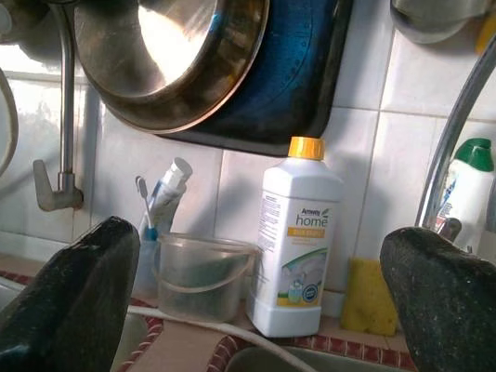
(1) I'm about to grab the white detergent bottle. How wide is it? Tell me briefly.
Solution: I'd estimate 3.3in.
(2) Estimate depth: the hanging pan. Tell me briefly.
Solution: Approximately 16.5in.
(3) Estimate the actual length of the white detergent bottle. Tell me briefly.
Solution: Somewhere around 8.9in.
